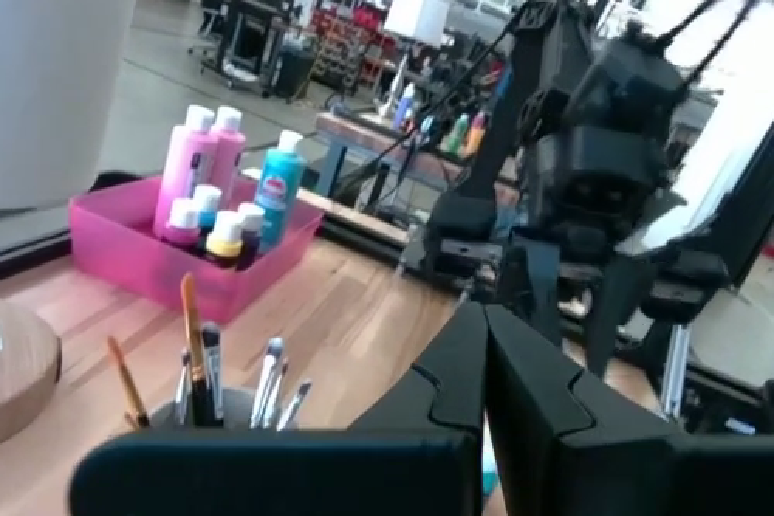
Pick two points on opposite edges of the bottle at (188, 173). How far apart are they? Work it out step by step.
Actual size: about 4.7 cm
Edge pixels: (165, 168), (207, 178)
Size in the image = sqrt((207 - 165)^2 + (178 - 168)^2) = 43 px
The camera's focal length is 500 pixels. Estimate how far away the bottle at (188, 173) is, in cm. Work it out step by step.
Depth = focal length * actual size / size in the image = 500 * 4.7 / 43 = 54.7 cm
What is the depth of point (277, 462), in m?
0.04
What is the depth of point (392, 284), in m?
0.74
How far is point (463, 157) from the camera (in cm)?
193.0
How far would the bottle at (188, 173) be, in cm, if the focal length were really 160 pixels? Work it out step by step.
Depth = focal length * actual size / size in the image = 160 * 4.7 / 43 = 17.5 cm
